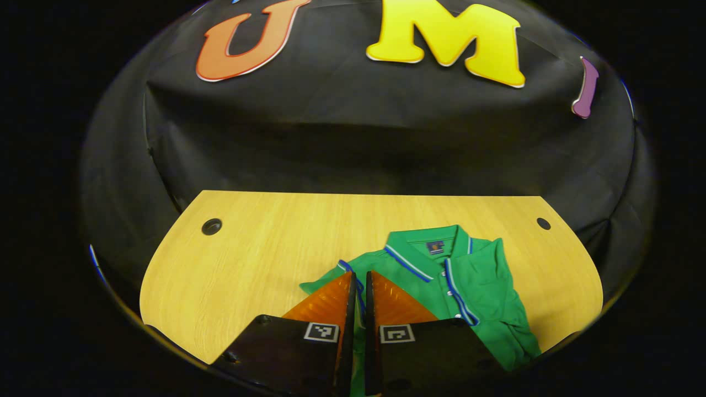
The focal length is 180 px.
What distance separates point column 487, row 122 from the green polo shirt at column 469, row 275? 34.2 cm
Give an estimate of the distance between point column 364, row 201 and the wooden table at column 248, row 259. 24.9 cm
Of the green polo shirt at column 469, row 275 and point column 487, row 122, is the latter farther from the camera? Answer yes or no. yes
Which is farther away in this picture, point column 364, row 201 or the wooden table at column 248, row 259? point column 364, row 201
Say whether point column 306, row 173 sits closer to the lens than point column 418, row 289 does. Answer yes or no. no
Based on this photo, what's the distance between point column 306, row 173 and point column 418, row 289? 29.9 cm
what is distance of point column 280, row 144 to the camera 29.0 cm
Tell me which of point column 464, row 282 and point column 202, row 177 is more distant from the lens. point column 202, row 177
